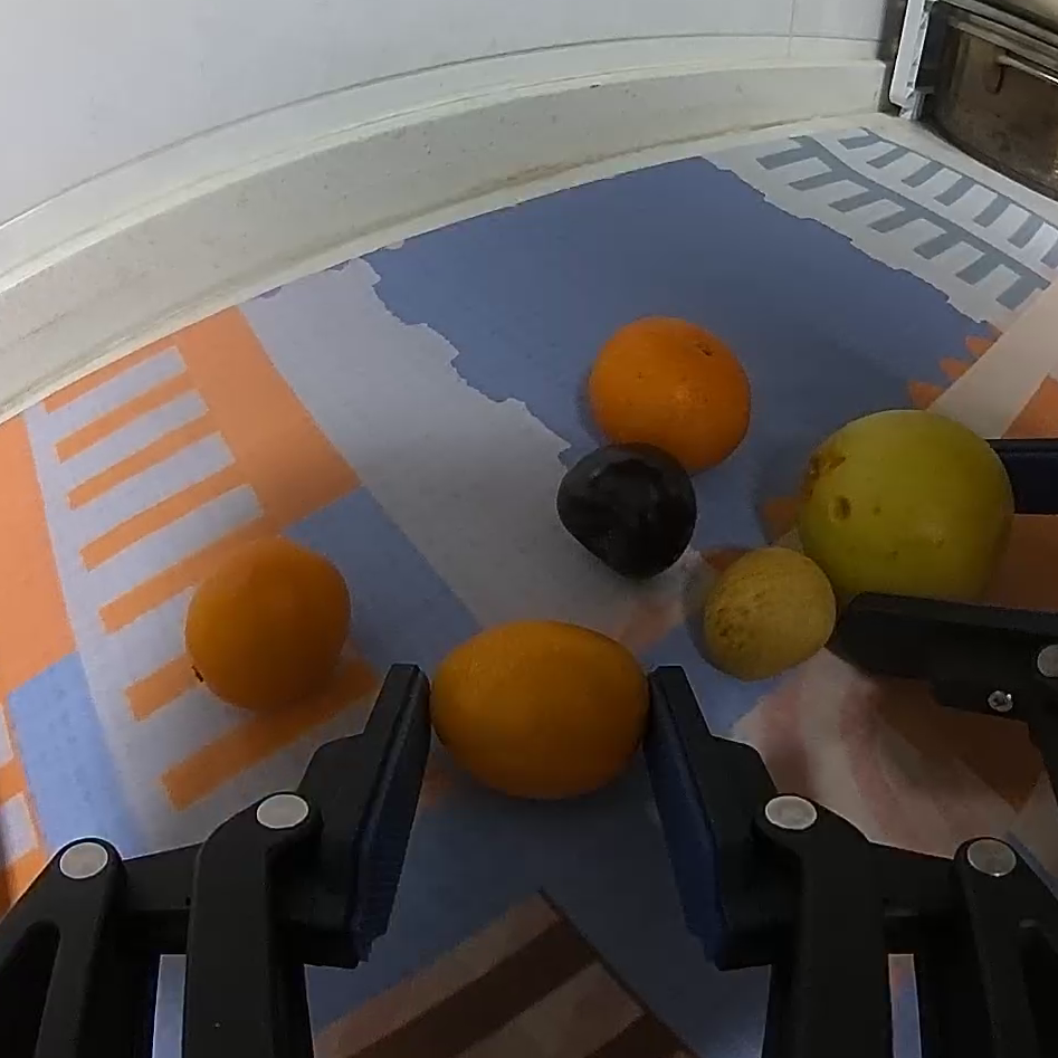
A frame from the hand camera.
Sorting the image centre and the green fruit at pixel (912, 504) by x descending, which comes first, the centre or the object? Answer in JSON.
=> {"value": "the object"}
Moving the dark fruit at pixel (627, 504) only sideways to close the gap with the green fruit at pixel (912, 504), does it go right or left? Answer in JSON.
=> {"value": "right"}
